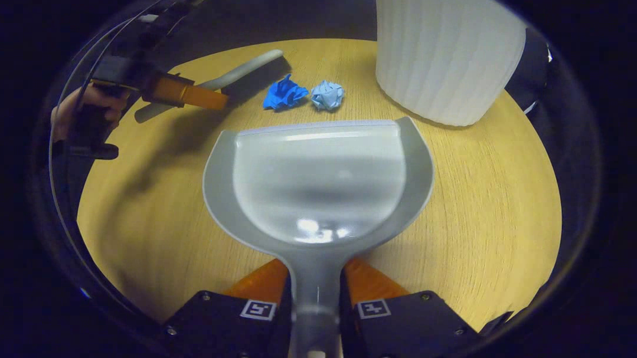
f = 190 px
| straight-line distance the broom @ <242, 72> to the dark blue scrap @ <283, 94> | 3.2 inches |
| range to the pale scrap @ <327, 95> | 8.0 inches |
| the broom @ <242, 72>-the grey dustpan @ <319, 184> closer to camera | The grey dustpan |
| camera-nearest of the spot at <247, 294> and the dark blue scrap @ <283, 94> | The spot at <247, 294> |
